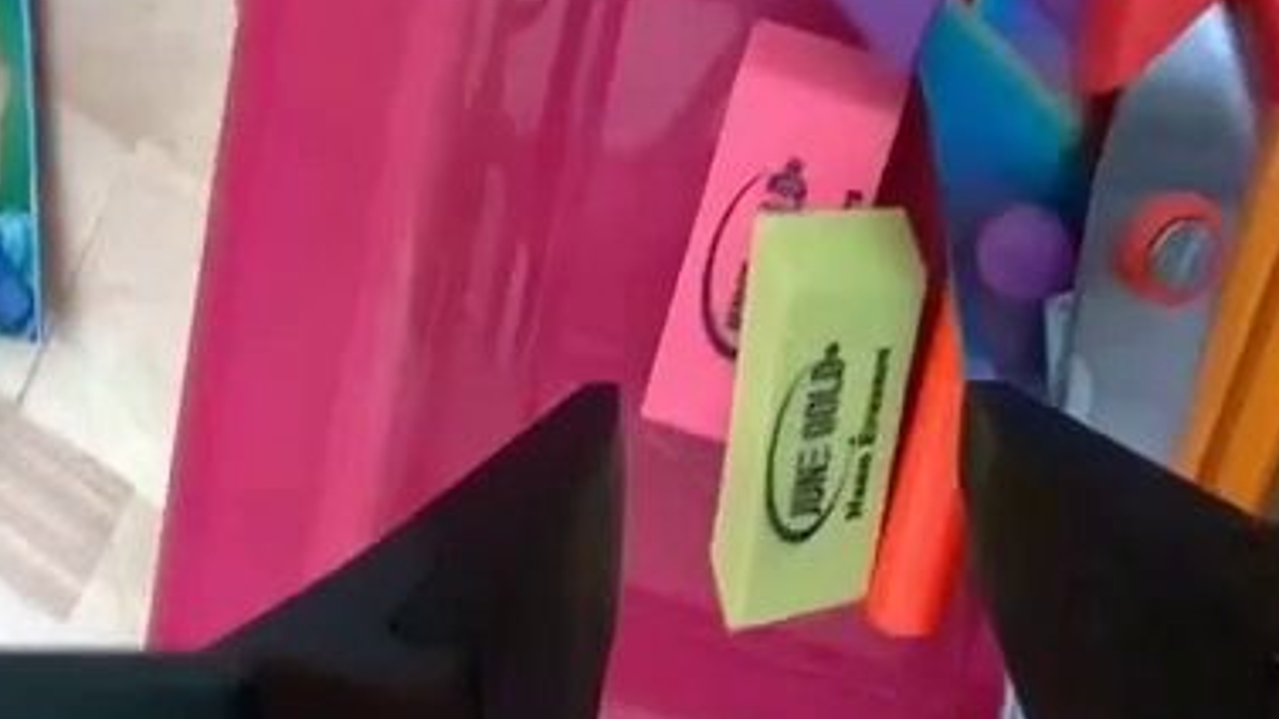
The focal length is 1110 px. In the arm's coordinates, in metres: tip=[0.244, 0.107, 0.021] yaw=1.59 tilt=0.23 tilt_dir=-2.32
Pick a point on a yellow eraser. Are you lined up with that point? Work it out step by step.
Yellow eraser: at (815, 412)
Spot straight below the gripper: (800, 386)
Offset right in the image ≈ 0.001 m
Offset up in the image ≈ -0.004 m
Image right, in the arm's axes = (cos(yaw), sin(yaw)) = (cos(1.59), sin(1.59)) = (-0.019, 1.000)
Image up, in the arm's axes = (-sin(yaw), cos(yaw)) = (-1.000, -0.019)
Move = offset right × image right + offset up × image up = 0.001 × (-0.019, 1.000) + (-0.004) × (-1.000, -0.019) = (0.004, 0.001) m
Target = tip + move = (0.244, 0.107) + (0.004, 0.001) = (0.248, 0.108) m
Distance to move = √(0.004² + 0.001²) = 0.004 m
Lined up (within 0.02 m)? 0.004 < 0.02, so yes
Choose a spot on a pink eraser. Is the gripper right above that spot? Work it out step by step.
Pink eraser: at (788, 178)
Spot straight below the gripper: (800, 386)
Offset right in the image ≈ -0.003 m
Offset up in the image ≈ 0.021 m
Image right, in the arm's axes = (cos(yaw), sin(yaw)) = (cos(1.59), sin(1.59)) = (-0.019, 1.000)
Image up, in the arm's axes = (-sin(yaw), cos(yaw)) = (-1.000, -0.019)
Move = offset right × image right + offset up × image up = -0.003 × (-0.019, 1.000) + 0.021 × (-1.000, -0.019) = (-0.021, -0.003) m
Target = tip + move = (0.244, 0.107) + (-0.021, -0.003) = (0.223, 0.104) m
Distance to move = √((-0.021)² + (-0.003)²) = 0.021 m
Lined up (within 0.02 m)? 0.021 ≥ 0.02, so no
